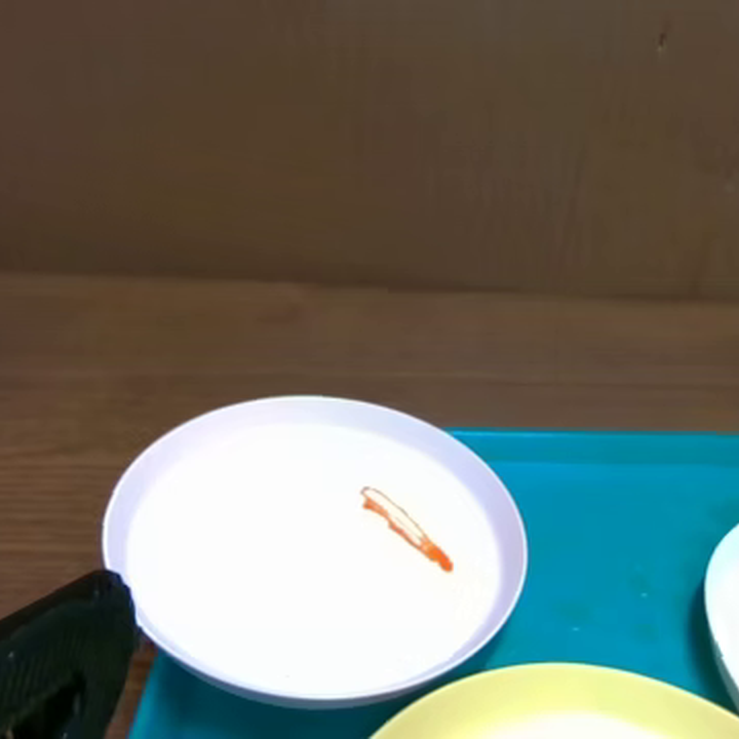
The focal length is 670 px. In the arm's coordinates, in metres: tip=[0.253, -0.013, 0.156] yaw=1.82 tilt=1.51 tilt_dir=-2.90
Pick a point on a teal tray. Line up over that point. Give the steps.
Teal tray: pixel (620, 522)
Spot straight below the gripper: below the picture
Offset right in the picture ≈ 0.106 m
Offset up in the picture ≈ 0.206 m
Picture right, in the arm's axes = (cos(yaw), sin(yaw)) = (cos(1.82), sin(1.82)) = (-0.247, 0.969)
Picture up, in the arm's axes = (-sin(yaw), cos(yaw)) = (-0.969, -0.247)
Move = offset right × picture right + offset up × picture up = 0.106 × (-0.247, 0.969) + 0.206 × (-0.969, -0.247) = (-0.226, 0.052) m
Goal = tip + move = (0.253, -0.013) + (-0.226, 0.052) = (0.027, 0.039) m
Distance to move = √((-0.226)² + 0.052²) = 0.232 m
Lined up before the move (within 0.02 m)? 0.232 ≥ 0.02, so no
